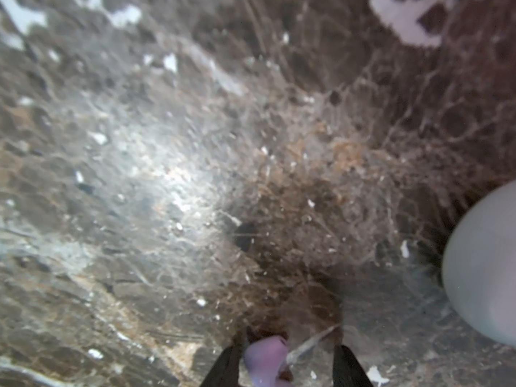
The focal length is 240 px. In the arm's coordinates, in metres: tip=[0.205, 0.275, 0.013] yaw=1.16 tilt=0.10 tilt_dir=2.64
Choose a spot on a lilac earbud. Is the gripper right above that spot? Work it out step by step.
Lilac earbud: pixel (266, 354)
Spot straight below the gripper: (284, 357)
Offset right in the image: about -0.007 m
Offset up in the image: about 0.004 m
Image right, in the arm's axes = (cos(yaw), sin(yaw)) = (cos(1.16), sin(1.16)) = (0.399, 0.917)
Image up, in the arm's axes = (-sin(yaw), cos(yaw)) = (-0.917, 0.399)
Move = offset right * image right + offset up * image up = -0.007 * (0.399, 0.917) + 0.004 * (-0.917, 0.399) = (-0.006, -0.005) m
Target = tip + move = (0.205, 0.275) + (-0.006, -0.005) = (0.199, 0.270) m
Distance to move = sqrt((-0.006)^2 + (-0.005)^2) = 0.008 m
Lined up (within 0.02 m)? 0.008 < 0.02, so yes
